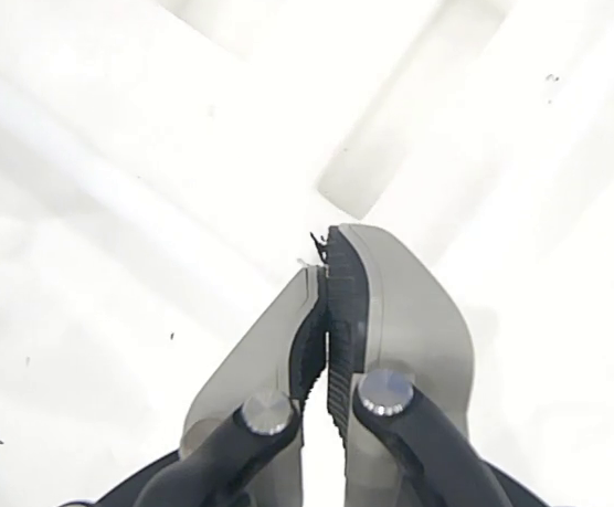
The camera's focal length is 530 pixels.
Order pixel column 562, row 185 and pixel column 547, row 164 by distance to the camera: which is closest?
Pixel column 547, row 164.

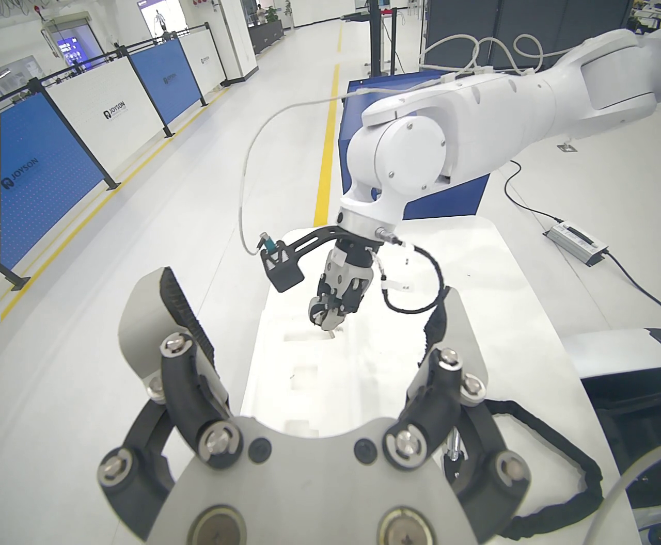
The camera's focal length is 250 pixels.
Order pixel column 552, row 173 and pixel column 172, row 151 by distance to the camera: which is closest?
Pixel column 552, row 173.

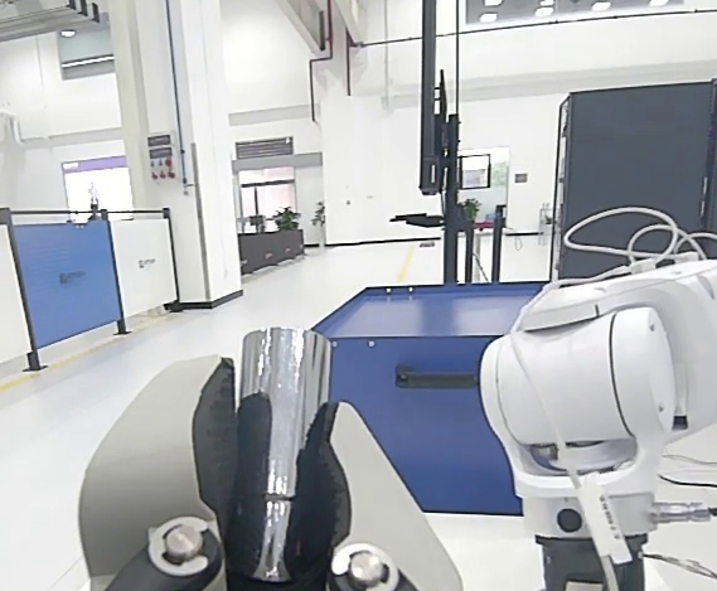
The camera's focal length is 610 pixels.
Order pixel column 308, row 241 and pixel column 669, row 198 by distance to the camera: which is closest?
Pixel column 669, row 198.

